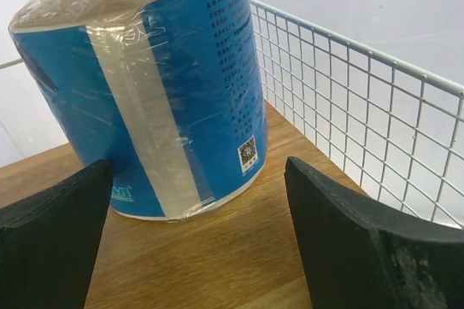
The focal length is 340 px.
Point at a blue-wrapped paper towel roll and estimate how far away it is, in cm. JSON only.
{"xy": [146, 73], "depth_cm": 12.2}
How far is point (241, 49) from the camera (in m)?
0.141
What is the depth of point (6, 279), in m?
0.074
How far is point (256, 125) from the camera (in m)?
0.166
